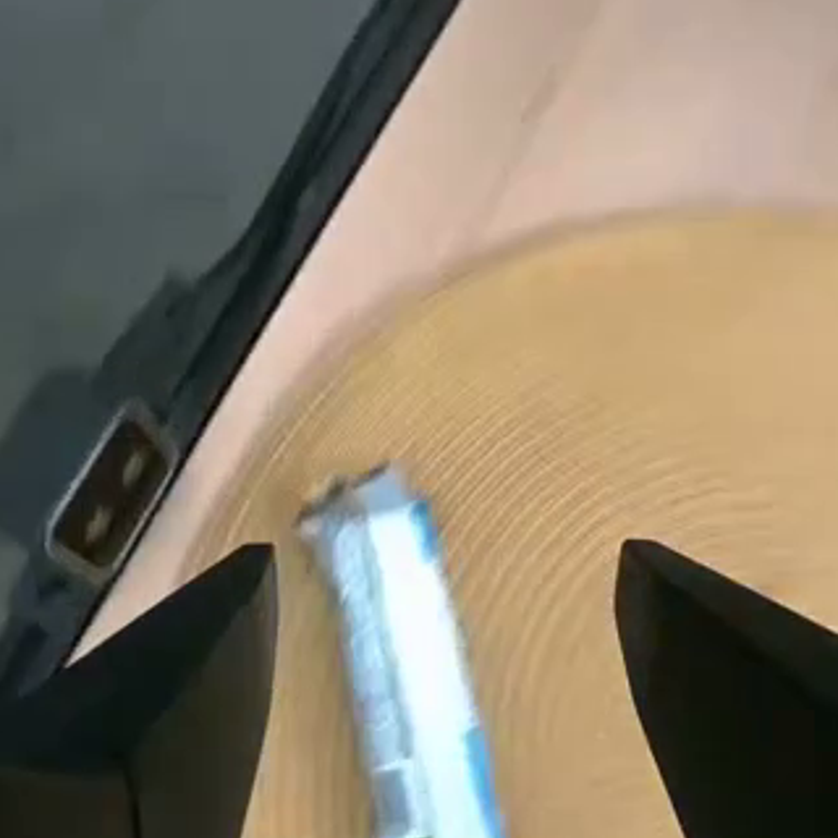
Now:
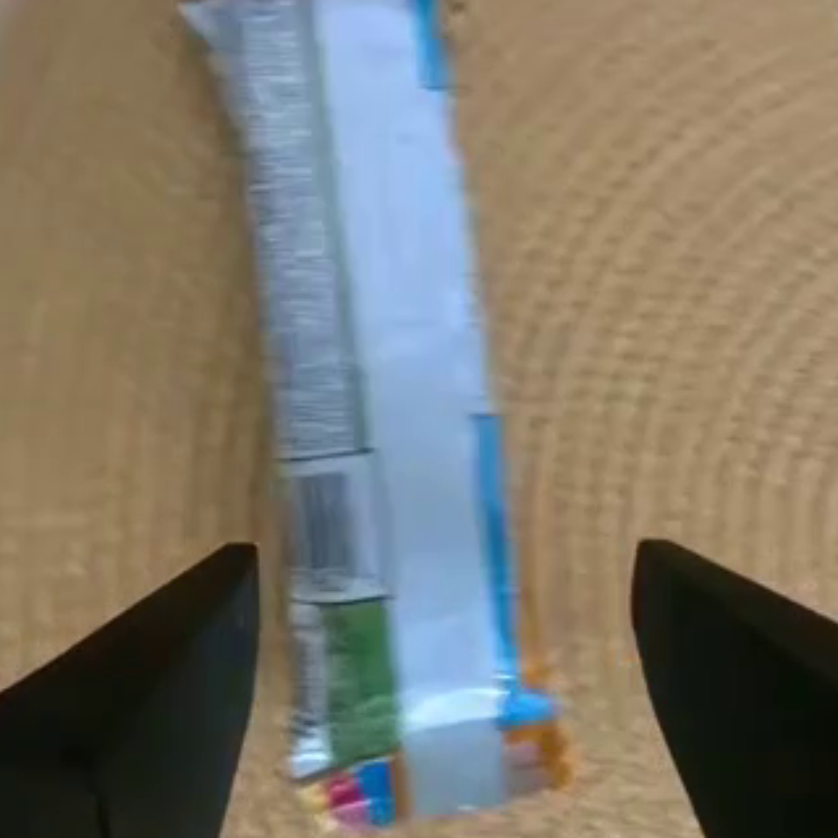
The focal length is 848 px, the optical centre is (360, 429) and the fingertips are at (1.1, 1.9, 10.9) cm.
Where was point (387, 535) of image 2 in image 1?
[432, 812]
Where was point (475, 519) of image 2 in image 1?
[473, 792]
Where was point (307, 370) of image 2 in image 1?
[377, 715]
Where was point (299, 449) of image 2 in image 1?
[376, 758]
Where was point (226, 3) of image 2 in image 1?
[322, 527]
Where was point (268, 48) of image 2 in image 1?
[346, 546]
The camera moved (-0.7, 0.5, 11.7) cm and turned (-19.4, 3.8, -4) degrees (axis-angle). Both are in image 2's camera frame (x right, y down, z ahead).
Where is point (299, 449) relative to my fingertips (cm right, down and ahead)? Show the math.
Match in image 1: (376, 758)
Lens distortion: small
Corrected for the turn = (376, 758) rotated by (19.4, -3.8, 4) degrees = (308, 454)
Shift in x = 308 - 299 = 9 px, too small to triangulate
Depth by eye ≈ 11.0 cm
Right of the camera = (x - centre x) × depth / focal length = (299 - 360) × 11.0 / 848 = -0.8 cm
Down from the camera = (y - centre y) × depth / focal length = (449 - 429) × 11.0 / 848 = 0.3 cm
Offset = (right, down, depth) - fingertips = (-0.8, 0.3, 11.0) - (1.1, 1.9, 10.9) = (-1.9, -1.6, 0.1) cm
Between the fingers? maybe
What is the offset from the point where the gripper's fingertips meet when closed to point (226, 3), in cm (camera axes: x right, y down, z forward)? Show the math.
Match in image 1: (322, 527)
Lens distortion: small
Corrected for the turn = (322, 527) rotated by (19.4, -3.8, 4) degrees = (267, 231)
Shift in y = 231 - 3 = 228 px
Pixels from centre = 231 - 429 = -198 px
Depth = (focal length × move down - pixels from centre × move ahead) / shift = (848 × 0.5 - (-198) × 11.7) / 228 = (424 - (-2316.6)) / 228 = 2740.6 / 228 = 12.0 cm
Right of the camera = (x - centre x) × depth / focal length = (226 - 360) × 12.0 / 848 = -1.9 cm
Down from the camera = (y - centre y) × depth / focal length = (3 - 429) × 12.0 / 848 = -6.0 cm
Offset = (right, down, depth) - fingertips = (-1.9, -6.0, 12.0) - (1.1, 1.9, 10.9) = (-3.0, -7.9, 1.1) cm
Between the fingers? no
